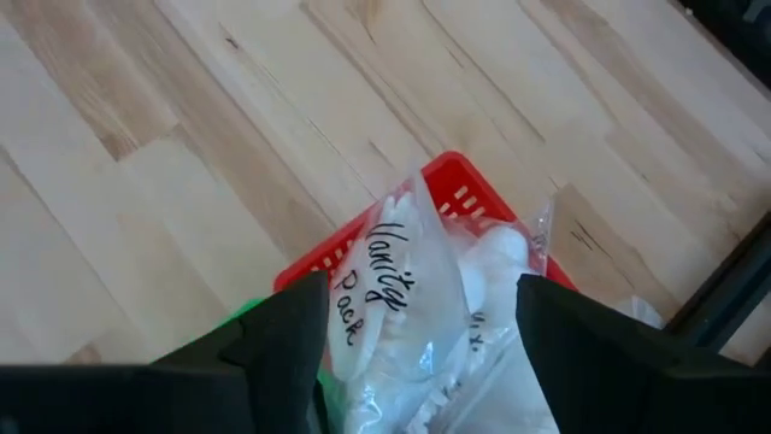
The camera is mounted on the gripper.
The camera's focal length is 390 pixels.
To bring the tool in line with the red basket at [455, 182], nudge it right.
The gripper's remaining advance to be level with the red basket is 9.6 centimetres.
